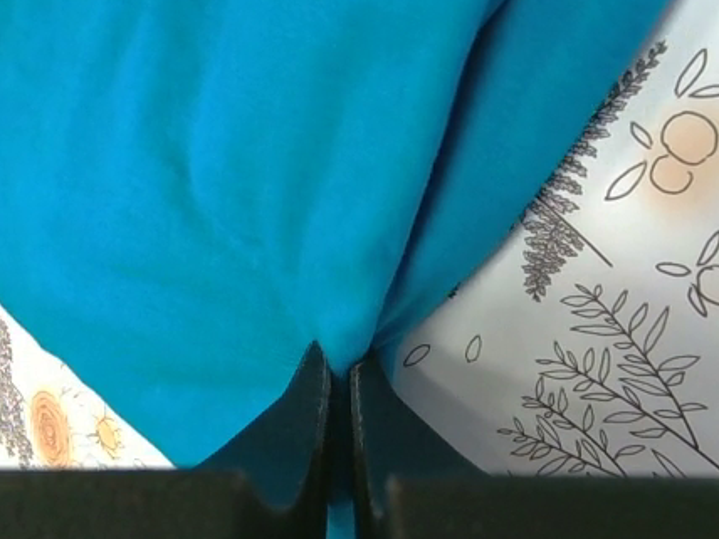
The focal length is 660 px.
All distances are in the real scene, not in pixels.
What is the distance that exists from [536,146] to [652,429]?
0.054m

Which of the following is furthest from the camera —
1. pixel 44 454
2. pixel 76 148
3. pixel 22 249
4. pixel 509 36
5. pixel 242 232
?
pixel 44 454

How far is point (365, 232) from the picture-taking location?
4.99 inches

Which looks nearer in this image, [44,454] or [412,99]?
[412,99]

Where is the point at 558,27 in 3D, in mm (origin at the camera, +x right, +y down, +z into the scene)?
(34, -41, 113)

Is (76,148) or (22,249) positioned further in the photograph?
(22,249)

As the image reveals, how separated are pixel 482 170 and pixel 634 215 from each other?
0.028 metres

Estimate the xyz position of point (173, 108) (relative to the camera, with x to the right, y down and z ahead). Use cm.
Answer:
(-4.6, -4.0, 16.3)

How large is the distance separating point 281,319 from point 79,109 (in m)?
0.090

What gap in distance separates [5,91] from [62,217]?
0.055 meters

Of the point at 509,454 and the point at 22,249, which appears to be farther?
the point at 22,249

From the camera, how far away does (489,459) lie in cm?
13.9

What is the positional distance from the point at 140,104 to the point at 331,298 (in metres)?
0.080

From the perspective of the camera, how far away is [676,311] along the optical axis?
4.36 inches

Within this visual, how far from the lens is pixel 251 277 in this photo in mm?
159

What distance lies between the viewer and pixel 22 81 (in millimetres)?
208

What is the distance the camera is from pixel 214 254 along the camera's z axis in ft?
0.540

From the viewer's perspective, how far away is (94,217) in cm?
18.6

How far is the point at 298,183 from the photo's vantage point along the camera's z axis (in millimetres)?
139

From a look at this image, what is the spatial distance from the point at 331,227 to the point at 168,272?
6.2 centimetres

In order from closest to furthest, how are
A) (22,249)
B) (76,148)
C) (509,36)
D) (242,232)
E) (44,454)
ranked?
(509,36) < (242,232) < (76,148) < (22,249) < (44,454)

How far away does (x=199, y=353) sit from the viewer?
17.3 cm

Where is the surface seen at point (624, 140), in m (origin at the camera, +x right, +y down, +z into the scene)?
(0.045, -0.022, 0.113)
